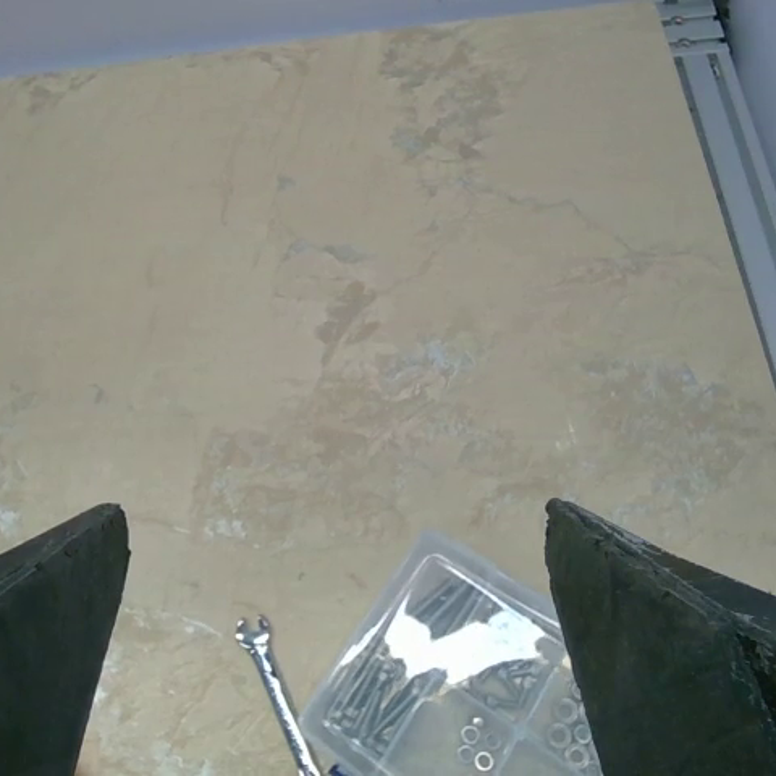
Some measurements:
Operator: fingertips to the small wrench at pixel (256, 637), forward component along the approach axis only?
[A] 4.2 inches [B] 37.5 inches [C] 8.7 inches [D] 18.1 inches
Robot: A
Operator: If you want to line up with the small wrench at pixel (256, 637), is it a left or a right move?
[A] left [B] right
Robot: A
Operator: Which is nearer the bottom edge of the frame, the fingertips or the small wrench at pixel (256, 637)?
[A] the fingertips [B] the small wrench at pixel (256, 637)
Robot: B
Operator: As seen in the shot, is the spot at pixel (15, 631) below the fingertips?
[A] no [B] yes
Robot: B
